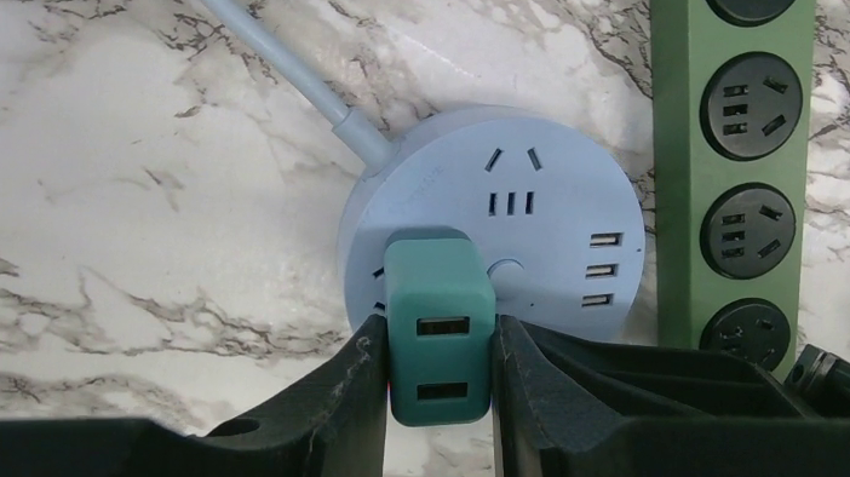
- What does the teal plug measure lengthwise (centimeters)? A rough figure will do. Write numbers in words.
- five centimetres
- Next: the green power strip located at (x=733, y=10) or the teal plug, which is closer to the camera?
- the teal plug
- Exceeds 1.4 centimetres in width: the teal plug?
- yes
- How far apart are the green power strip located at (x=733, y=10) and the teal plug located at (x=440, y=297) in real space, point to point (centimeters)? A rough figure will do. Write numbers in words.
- fourteen centimetres
